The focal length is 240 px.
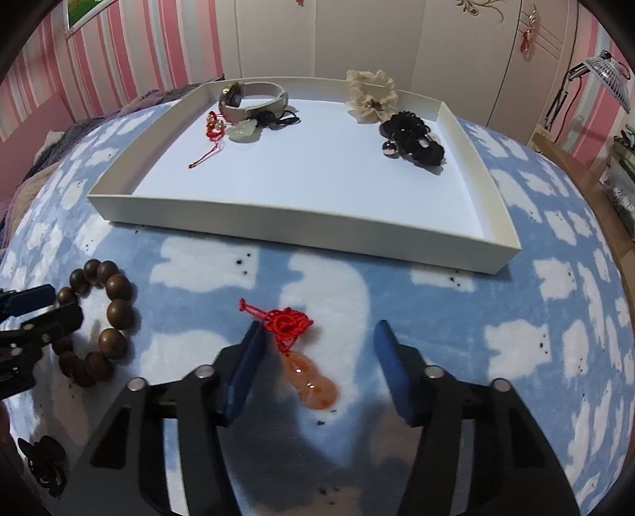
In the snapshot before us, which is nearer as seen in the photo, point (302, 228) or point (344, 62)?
point (302, 228)

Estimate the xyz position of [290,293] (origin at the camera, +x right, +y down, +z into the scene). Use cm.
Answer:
(-1.6, 1.8, 13.6)

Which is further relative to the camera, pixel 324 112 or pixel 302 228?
pixel 324 112

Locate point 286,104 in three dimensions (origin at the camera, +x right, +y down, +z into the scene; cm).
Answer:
(-3.7, -18.4, 24.4)

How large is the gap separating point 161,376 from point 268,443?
69mm

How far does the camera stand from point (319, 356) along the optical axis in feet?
0.387

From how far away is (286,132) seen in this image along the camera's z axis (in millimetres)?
223

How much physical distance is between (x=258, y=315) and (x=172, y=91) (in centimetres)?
153.8

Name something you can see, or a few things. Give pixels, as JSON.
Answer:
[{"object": "desk lamp", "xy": [607, 75]}]

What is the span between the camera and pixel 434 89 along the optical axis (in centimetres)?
75.0

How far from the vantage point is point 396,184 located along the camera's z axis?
187mm

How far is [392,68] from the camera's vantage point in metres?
0.714

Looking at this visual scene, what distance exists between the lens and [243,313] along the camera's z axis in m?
0.128

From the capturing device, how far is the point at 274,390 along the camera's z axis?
10.7 cm

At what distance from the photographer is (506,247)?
117mm

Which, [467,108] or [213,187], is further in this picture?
[467,108]

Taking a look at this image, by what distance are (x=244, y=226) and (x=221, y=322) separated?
0.057 m

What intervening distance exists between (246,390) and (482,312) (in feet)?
0.479
